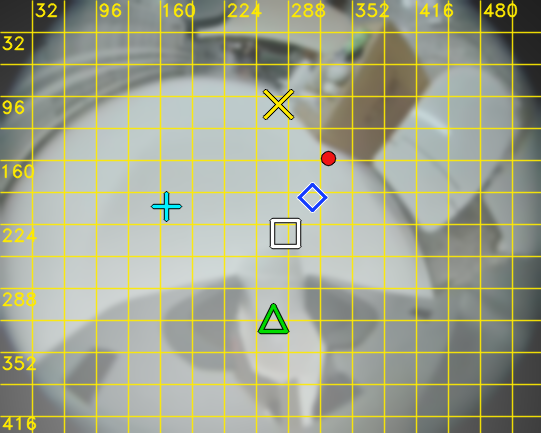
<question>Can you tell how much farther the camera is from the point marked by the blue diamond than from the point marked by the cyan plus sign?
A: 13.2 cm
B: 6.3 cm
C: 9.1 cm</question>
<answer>A</answer>
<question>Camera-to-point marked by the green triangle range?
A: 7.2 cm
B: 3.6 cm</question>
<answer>A</answer>
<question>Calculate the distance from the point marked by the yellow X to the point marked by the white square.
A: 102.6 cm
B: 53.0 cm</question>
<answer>A</answer>
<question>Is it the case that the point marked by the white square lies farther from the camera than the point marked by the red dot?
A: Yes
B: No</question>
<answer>B</answer>
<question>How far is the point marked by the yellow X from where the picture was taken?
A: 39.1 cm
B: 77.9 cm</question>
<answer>B</answer>
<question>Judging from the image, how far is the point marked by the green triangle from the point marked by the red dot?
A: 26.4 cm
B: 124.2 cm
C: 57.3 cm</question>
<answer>C</answer>
